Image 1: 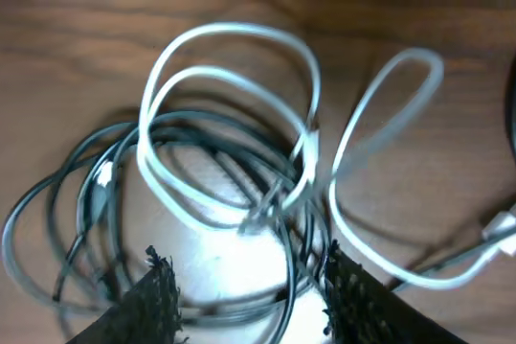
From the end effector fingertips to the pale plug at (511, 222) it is 14.2 cm.
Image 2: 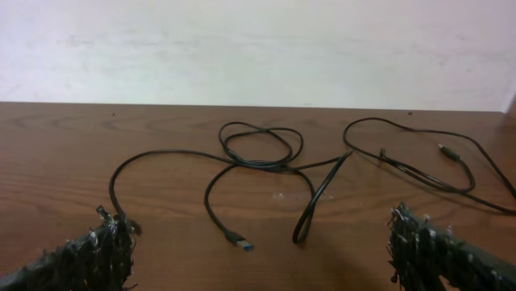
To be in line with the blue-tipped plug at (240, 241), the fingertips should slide 1.8 cm left.
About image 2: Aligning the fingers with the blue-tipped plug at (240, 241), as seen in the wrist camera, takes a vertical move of 14.6 cm down.
